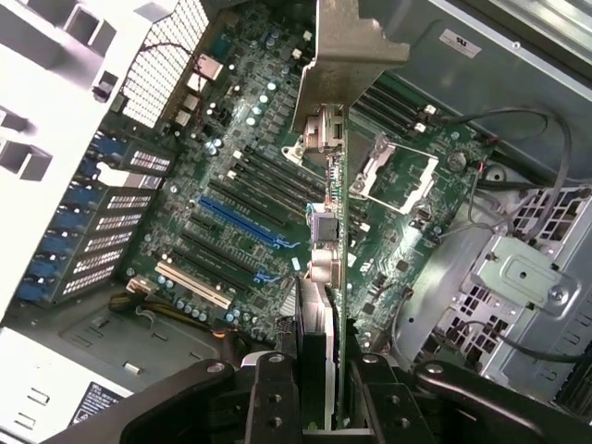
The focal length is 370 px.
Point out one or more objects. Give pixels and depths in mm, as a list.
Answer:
- gpu (326, 227): 138 mm
- motherboard (231, 213): 380 mm

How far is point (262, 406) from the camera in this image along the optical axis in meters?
0.081

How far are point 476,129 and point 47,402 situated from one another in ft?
1.465

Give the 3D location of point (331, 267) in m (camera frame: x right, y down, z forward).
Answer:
(0.014, 0.016, 0.140)

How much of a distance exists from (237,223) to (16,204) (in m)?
0.253

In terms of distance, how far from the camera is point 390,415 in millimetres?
78

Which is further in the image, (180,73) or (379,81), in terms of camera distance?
(379,81)

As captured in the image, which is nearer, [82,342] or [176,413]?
[176,413]

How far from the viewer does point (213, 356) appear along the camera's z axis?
35.5 cm

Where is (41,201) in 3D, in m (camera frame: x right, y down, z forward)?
(-0.164, -0.016, 0.233)

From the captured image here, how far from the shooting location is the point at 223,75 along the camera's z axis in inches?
14.55

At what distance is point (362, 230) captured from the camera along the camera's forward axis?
1.236 feet

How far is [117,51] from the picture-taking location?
22.7 cm

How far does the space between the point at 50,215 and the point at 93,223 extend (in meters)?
0.048

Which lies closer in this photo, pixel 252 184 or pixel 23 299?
pixel 23 299

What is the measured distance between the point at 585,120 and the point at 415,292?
0.736ft

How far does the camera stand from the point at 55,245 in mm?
265

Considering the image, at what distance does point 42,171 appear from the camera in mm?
382
